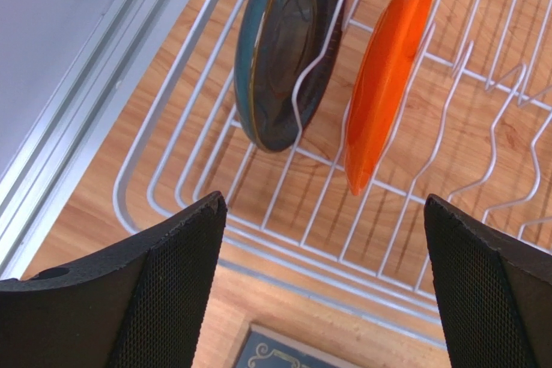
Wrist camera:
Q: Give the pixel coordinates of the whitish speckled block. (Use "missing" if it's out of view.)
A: missing
Q: Can the camera see the upright teal plate right now? Yes or no?
A: yes
Q: The dish rack at (492, 144), relative to the gripper: left side or right side? (Use "missing" if it's out of view.)
A: right
Q: Find a plain orange plate. Give the pixel, then the depth in centimetres. (Use "missing" if it's out of view.)
A: (387, 71), 17.1 cm
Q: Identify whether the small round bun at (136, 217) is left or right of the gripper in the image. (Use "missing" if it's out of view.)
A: missing
